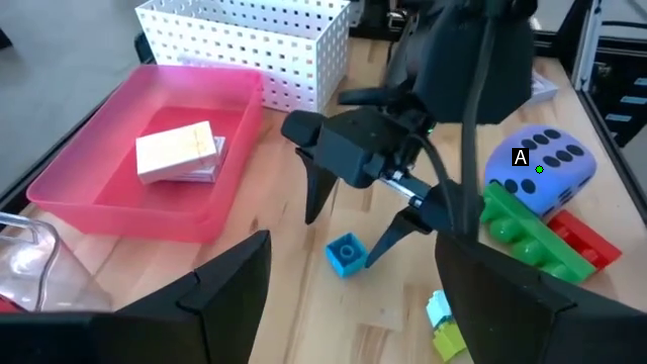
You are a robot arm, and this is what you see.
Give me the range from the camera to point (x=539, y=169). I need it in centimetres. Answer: 33.0 centimeters
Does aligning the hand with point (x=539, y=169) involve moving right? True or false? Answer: true
